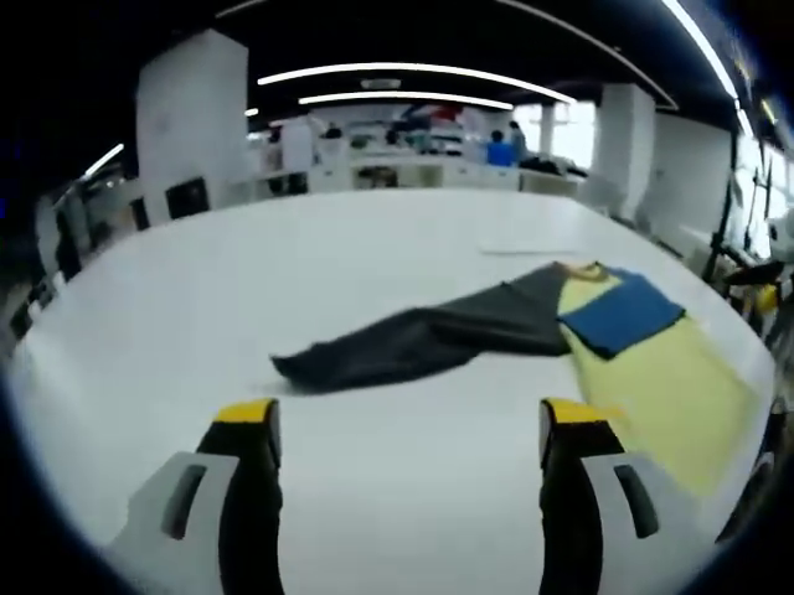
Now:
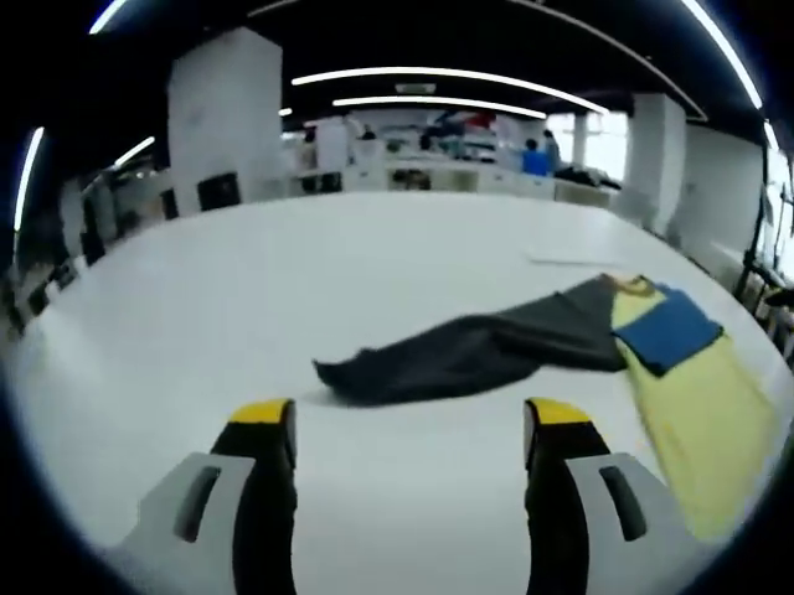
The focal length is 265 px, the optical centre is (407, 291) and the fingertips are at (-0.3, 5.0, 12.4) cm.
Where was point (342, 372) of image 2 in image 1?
[296, 365]
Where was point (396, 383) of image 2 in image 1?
[344, 372]
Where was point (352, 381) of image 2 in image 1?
[305, 372]
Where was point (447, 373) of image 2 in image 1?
[391, 362]
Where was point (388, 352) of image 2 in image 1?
[338, 345]
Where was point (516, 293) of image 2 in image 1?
[464, 284]
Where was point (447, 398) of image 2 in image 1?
[391, 384]
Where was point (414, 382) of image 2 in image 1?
[361, 370]
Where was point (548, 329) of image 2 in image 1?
[492, 317]
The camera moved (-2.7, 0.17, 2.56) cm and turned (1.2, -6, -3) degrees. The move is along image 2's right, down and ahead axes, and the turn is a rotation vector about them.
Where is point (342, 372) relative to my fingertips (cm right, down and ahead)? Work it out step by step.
Match in image 1: (296, 365)
Lens distortion: too large to triangulate
Depth by eye ≈ 18.4 cm
Right of the camera ≈ -4.7 cm
Down from the camera ≈ 6.0 cm
Offset = (right, down, depth) - fingertips = (-4.7, 6.0, 18.4) - (-0.3, 5.0, 12.4) = (-4.4, 1.0, 6.0) cm
Between the fingers? no
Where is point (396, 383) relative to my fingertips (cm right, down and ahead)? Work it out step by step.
Match in image 1: (344, 372)
Lens distortion: too large to triangulate
Depth by eye ≈ 19.6 cm
Right of the camera ≈ -0.8 cm
Down from the camera ≈ 7.1 cm
Offset = (right, down, depth) - fingertips = (-0.8, 7.1, 19.6) - (-0.3, 5.0, 12.4) = (-0.5, 2.1, 7.2) cm
Between the fingers? no
